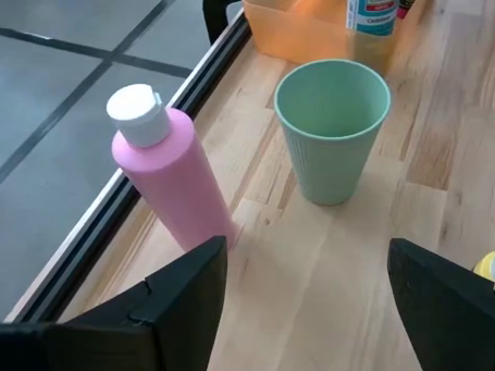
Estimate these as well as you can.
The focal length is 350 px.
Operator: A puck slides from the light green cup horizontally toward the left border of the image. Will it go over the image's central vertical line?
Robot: yes
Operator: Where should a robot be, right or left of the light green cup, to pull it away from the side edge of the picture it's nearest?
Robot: left
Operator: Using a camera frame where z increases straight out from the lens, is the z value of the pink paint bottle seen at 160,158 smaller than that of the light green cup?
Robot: yes
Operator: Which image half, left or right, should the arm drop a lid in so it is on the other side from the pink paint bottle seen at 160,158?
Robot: right
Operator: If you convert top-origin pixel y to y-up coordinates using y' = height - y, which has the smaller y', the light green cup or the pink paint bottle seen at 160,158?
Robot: the pink paint bottle
